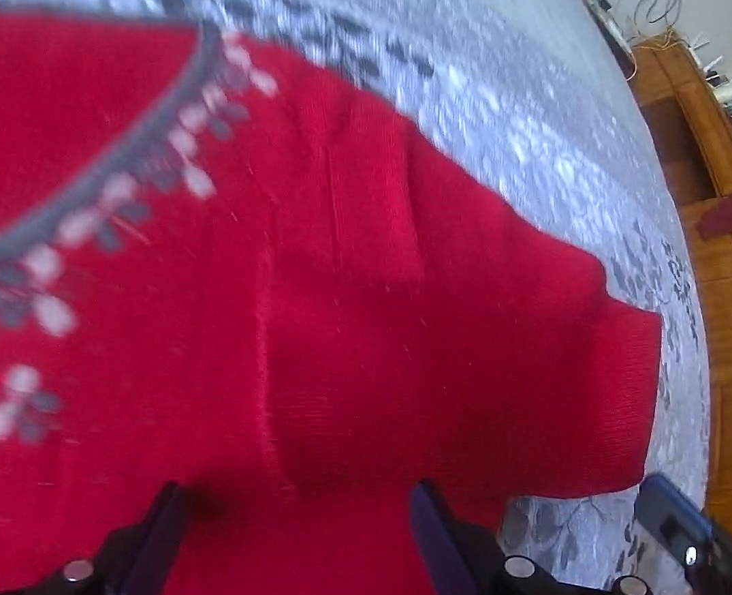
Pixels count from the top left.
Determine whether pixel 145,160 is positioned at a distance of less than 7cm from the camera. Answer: no
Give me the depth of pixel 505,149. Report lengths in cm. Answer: 26.2
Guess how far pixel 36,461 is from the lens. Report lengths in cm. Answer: 8.1
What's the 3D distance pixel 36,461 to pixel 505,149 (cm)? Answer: 29.6
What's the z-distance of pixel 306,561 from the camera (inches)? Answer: 4.7
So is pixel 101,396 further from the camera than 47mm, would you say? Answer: yes
